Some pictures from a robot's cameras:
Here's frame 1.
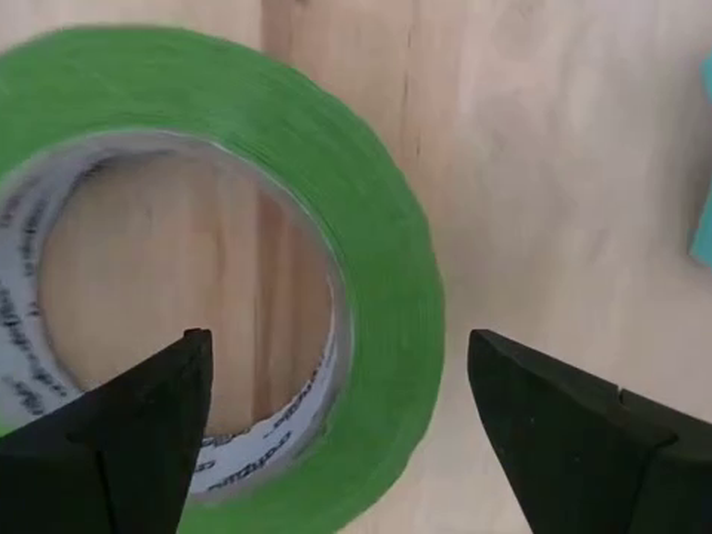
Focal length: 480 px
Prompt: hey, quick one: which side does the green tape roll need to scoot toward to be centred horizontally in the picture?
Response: Right

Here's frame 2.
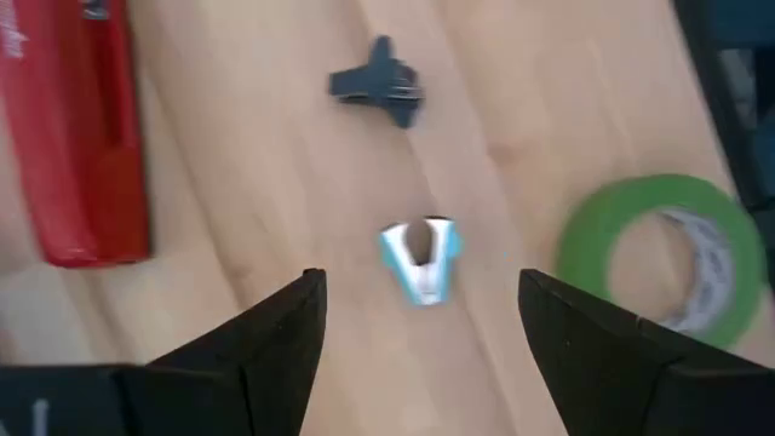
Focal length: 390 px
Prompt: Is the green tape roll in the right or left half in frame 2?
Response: Right

